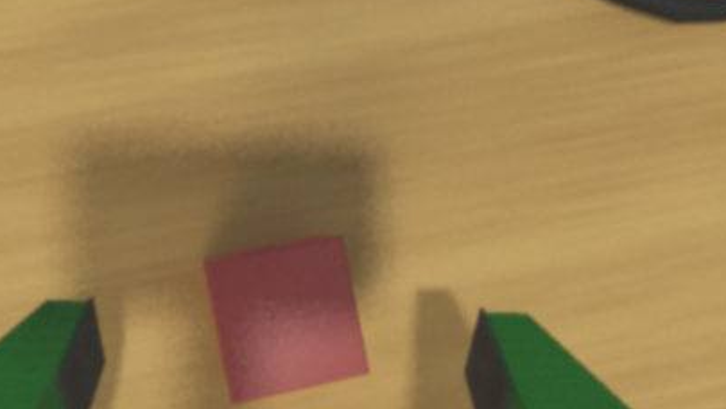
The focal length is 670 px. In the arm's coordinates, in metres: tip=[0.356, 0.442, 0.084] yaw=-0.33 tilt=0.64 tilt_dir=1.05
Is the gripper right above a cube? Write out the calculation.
Cube: at (285, 316)
Where the gripper would land if lowered vertically: (280, 330)
Offset right in the picture ≈ 0.001 m
Offset up in the picture ≈ 0.003 m
Picture right, in the arm's axes = (cos(yaw), sin(yaw)) = (cos(-0.33), sin(-0.33)) = (0.946, -0.324)
Picture up, in the arm's axes = (-sin(yaw), cos(yaw)) = (0.324, 0.946)
Move = offset right · picture right + offset up · picture up = 0.001 · (0.946, -0.324) + 0.003 · (0.324, 0.946) = (0.002, 0.003) m
Target = tip + move = (0.356, 0.442) + (0.002, 0.003) = (0.358, 0.445) m
Distance to move = √(0.002² + 0.003²) = 0.004 m
Lined up (within 0.02 m)? 0.004 < 0.02, so yes
